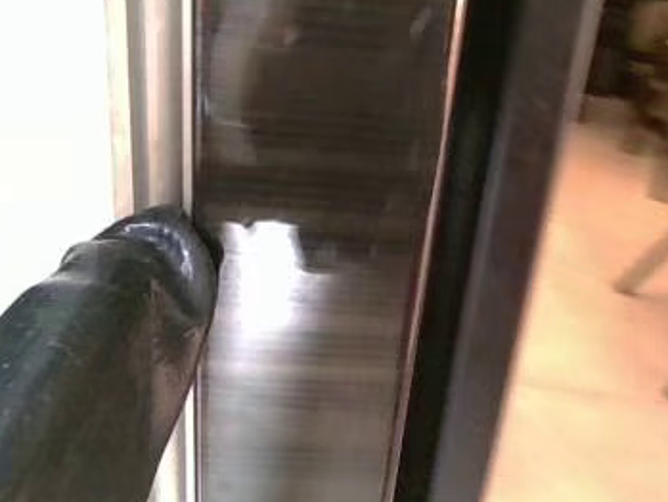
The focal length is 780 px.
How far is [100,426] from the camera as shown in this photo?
6.9 cm

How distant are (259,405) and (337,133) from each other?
4.7 cm

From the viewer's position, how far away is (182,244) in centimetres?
9.6

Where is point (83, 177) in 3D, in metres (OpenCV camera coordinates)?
(-0.032, -0.010, 0.102)

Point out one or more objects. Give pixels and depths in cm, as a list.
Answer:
- fridge door [322, 213]: 10.4 cm

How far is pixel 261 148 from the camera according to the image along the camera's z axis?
0.099 meters

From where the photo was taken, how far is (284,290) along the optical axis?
11.0 centimetres

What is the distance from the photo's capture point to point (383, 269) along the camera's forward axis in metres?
0.109

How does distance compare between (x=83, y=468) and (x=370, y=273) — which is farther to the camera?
(x=370, y=273)

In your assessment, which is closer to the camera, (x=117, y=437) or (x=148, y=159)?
(x=117, y=437)

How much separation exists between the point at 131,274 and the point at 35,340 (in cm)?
1.6

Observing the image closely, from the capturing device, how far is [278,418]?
0.404 feet

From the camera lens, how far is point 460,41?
94mm

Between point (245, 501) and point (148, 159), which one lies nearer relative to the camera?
point (148, 159)

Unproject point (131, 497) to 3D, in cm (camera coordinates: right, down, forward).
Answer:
(-1.9, 2.3, 7.6)

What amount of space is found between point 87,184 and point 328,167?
0.103ft

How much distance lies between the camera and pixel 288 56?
0.093 metres

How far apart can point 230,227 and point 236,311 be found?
0.014 metres
